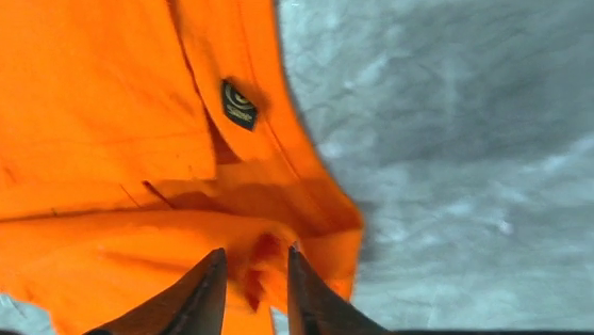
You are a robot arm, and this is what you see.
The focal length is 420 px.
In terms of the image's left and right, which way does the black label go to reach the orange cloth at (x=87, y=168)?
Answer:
Left.
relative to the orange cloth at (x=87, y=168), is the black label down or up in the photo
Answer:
Up.
